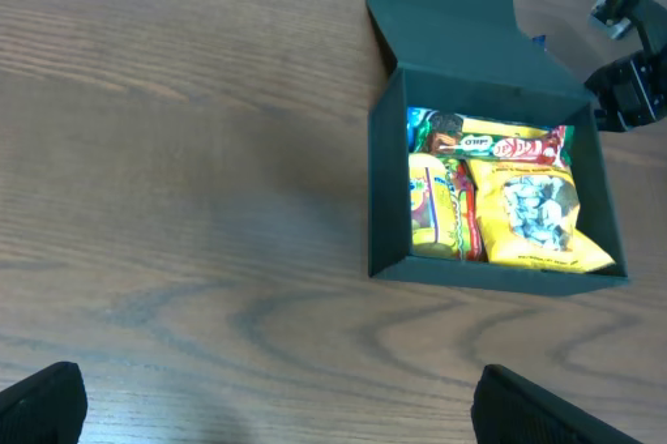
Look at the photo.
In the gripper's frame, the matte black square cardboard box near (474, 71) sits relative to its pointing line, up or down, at four centimetres up.
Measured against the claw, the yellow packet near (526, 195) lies right.
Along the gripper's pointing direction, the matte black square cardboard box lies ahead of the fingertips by thirty-seven centimetres.
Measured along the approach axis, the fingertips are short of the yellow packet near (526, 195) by twenty-nine centimetres.
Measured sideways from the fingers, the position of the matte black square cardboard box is nineteen centimetres right.
